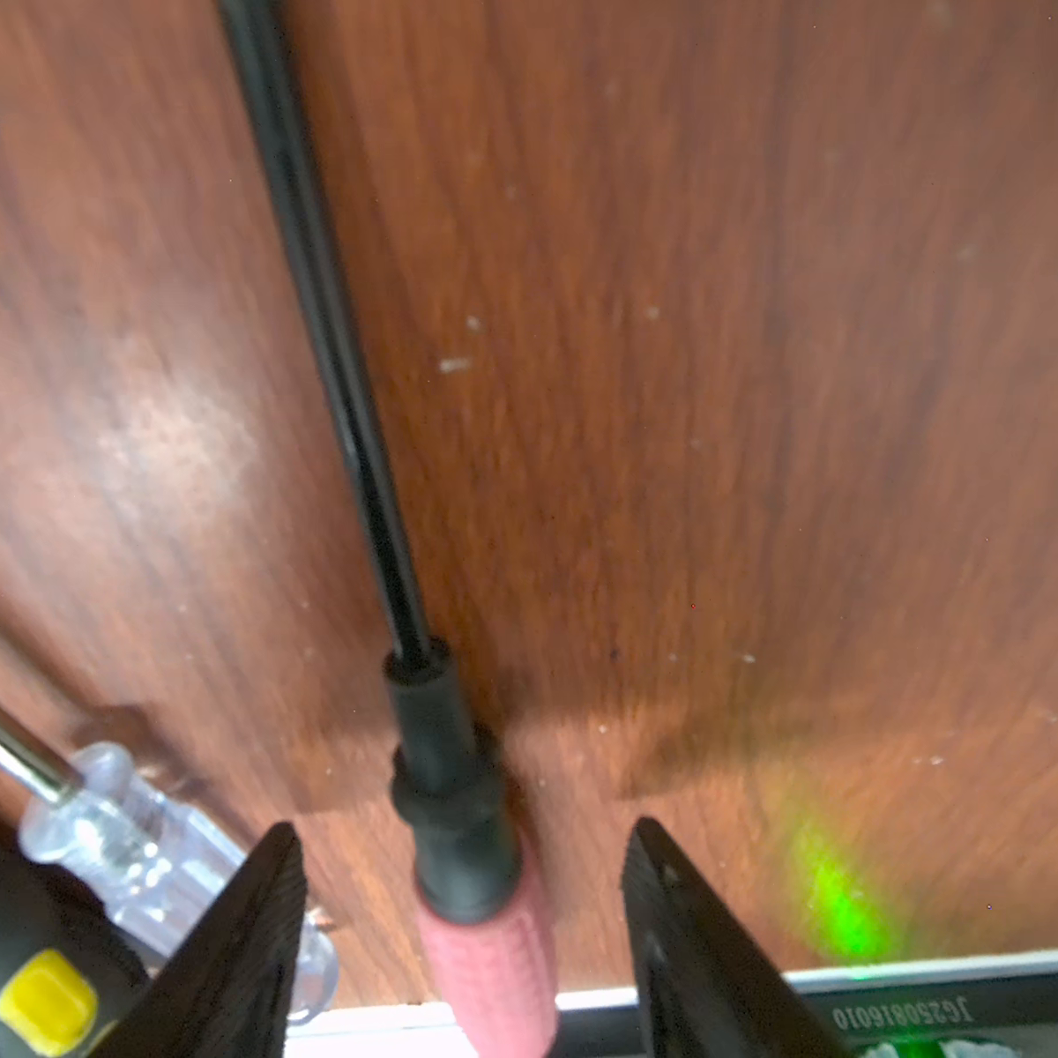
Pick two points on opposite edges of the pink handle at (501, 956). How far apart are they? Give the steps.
Real span ≈ 2.1 cm
Edges: (431, 971), (554, 946)
Span in pixels = √((554 − 431)² + (971 − 946)²) = 126 px
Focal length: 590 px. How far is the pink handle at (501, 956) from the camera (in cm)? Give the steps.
Depth = focal length × real span ÷ span in pixels = 590 × 2.1 ÷ 126 = 9.8 cm
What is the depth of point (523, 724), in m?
0.086
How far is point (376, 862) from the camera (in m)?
0.108
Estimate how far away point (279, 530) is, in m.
0.064
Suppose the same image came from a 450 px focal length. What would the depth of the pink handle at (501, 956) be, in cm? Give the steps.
Depth = focal length × real span ÷ span in pixels = 450 × 2.1 ÷ 126 = 7.5 cm
